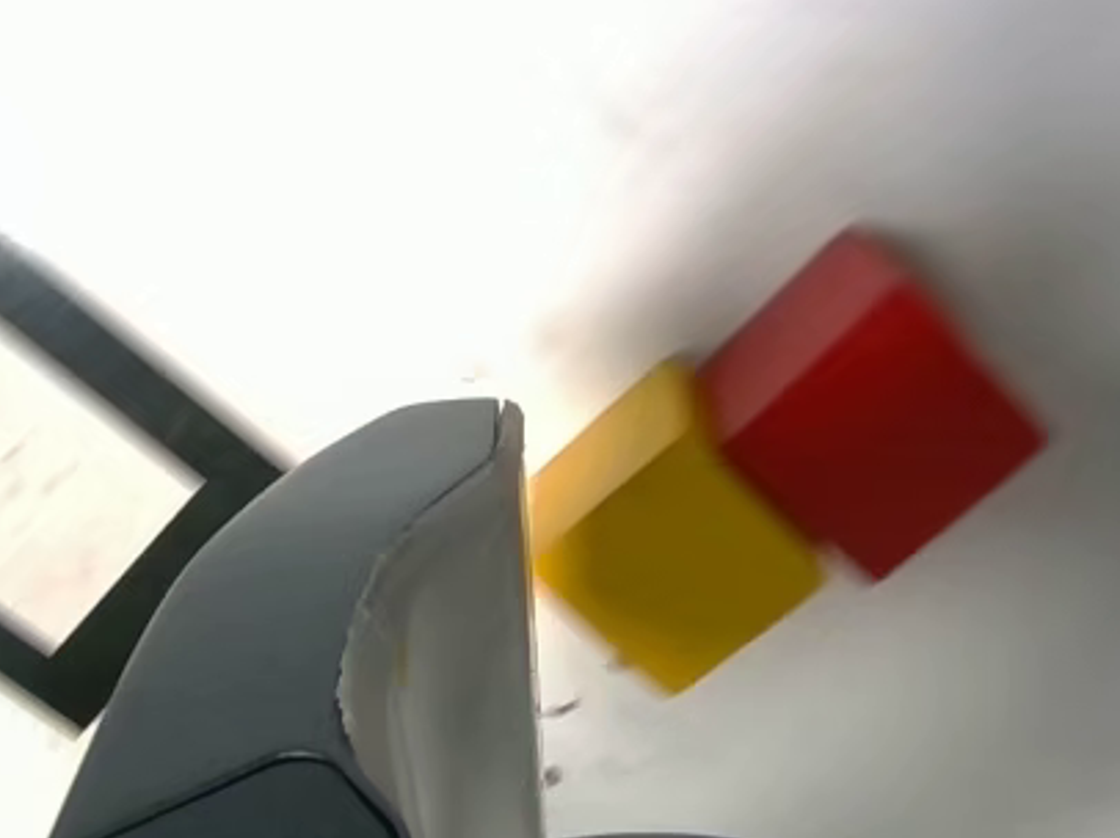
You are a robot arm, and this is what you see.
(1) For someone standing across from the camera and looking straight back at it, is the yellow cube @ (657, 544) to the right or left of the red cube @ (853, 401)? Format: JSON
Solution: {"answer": "right"}
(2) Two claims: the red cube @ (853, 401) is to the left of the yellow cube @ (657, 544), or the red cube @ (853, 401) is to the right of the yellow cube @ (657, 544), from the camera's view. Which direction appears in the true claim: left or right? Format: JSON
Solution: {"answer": "right"}
